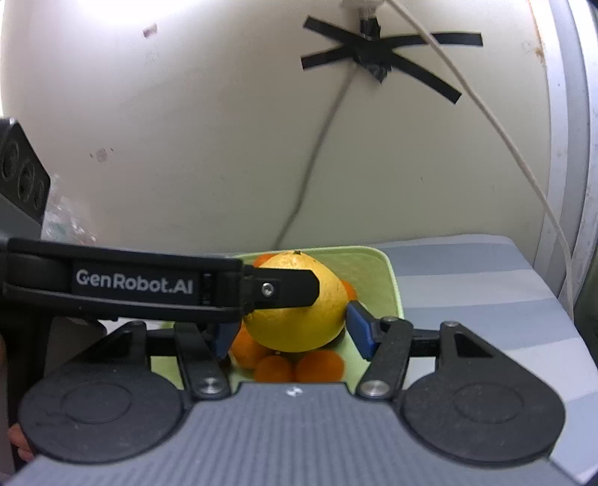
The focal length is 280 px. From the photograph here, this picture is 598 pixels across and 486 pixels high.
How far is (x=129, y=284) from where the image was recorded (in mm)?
56

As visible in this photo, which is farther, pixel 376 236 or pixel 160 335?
pixel 376 236

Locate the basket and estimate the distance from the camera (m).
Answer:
[392, 284], 0.191 m

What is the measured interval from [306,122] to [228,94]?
115mm

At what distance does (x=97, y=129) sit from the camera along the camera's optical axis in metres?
0.41

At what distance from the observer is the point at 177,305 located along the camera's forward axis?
0.06 meters

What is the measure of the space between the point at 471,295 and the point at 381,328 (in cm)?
19.4

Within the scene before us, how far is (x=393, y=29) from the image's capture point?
24.4cm

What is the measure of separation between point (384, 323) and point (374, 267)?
150 mm

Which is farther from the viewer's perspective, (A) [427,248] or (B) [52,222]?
(B) [52,222]

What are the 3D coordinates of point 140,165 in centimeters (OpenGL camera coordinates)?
(-25.9, 12.7, -42.3)

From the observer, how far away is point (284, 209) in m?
0.39

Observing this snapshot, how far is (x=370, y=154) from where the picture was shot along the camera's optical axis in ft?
1.08

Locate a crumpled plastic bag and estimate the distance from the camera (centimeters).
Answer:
(64, 224), 49.2 centimeters

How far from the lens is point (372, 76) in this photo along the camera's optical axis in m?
0.28

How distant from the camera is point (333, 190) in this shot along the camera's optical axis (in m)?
0.36

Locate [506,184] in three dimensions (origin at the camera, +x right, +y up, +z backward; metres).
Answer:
(0.293, 0.074, -0.289)

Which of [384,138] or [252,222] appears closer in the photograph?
[384,138]

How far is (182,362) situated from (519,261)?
1.168ft
